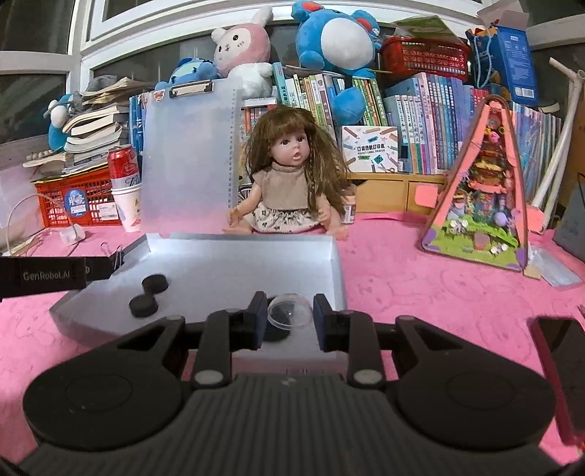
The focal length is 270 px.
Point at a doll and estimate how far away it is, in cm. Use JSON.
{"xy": [297, 169], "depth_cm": 46.6}
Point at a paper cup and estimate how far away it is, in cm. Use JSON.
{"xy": [127, 199], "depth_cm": 49.6}
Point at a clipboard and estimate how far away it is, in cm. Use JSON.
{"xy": [189, 157], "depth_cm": 50.6}
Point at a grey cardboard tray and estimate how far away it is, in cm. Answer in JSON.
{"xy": [212, 273], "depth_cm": 34.6}
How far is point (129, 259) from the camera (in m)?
0.356
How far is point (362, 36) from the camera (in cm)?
50.0
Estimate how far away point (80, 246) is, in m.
0.450
